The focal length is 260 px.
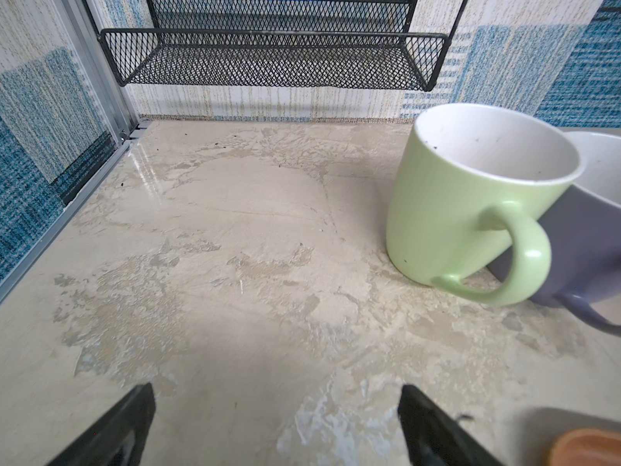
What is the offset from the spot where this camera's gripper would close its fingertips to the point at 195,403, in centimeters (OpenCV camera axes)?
(-5.5, 4.7, 5.6)

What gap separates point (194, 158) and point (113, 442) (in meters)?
0.296

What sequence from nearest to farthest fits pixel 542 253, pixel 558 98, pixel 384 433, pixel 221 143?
pixel 542 253
pixel 384 433
pixel 221 143
pixel 558 98

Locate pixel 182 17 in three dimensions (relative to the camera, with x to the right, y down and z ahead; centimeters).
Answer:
(-16.5, -26.1, 30.9)

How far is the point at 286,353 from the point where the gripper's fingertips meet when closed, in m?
0.084

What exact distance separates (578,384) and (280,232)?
21.4 centimetres

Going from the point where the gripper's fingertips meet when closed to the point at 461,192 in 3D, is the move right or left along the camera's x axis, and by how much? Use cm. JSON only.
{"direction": "right", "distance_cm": 9.1}

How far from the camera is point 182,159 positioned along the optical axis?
12.07 inches

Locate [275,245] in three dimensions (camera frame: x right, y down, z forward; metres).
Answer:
(-0.033, 0.010, 0.232)

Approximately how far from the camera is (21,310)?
0.171 metres

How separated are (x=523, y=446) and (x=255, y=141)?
344mm

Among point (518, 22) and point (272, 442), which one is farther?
point (518, 22)

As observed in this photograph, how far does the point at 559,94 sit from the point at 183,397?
1.890 ft

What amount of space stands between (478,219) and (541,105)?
1.335 ft

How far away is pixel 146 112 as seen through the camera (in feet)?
1.284

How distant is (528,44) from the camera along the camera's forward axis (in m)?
0.373

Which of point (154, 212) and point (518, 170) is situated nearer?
point (518, 170)

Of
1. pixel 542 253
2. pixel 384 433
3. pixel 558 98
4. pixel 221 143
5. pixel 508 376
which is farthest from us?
pixel 558 98

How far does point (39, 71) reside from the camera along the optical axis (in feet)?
0.846

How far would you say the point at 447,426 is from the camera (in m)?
0.077

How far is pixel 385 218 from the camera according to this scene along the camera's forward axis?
26.4 cm

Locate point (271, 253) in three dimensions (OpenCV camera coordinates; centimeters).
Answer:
(-3.6, 1.6, 22.6)

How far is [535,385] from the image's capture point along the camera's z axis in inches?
7.08

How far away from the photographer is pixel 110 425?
0.067 meters

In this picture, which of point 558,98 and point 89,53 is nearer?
point 89,53

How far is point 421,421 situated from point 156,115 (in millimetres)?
478

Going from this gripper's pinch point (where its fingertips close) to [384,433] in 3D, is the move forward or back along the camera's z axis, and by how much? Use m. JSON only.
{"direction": "forward", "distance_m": 0.059}
